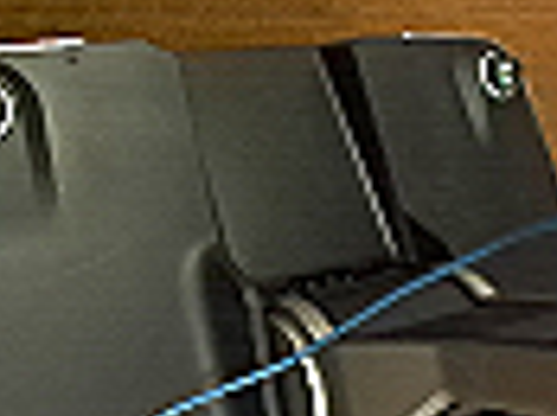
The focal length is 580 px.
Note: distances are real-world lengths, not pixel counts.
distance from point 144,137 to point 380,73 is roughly 26.1 cm
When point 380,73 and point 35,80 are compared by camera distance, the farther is point 380,73.
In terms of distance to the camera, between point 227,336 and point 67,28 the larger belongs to point 67,28.
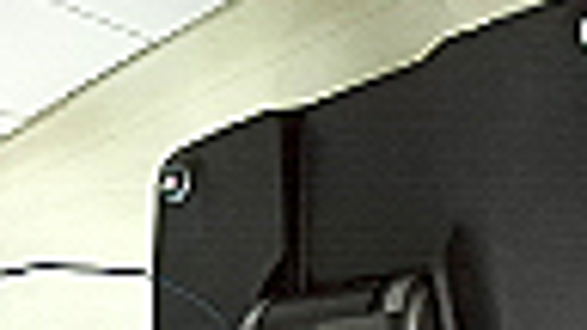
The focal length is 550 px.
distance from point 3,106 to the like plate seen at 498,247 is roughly 122.2 cm
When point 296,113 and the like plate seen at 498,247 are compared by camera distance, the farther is point 296,113.
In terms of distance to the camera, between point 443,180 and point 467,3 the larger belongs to point 467,3.
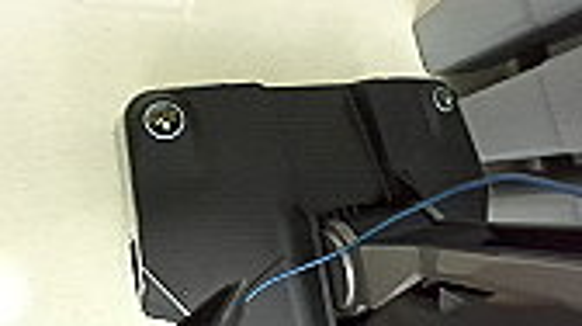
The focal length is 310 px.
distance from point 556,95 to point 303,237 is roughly 69.5 cm
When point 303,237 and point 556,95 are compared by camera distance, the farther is point 556,95.
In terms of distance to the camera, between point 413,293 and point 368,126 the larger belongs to point 368,126.
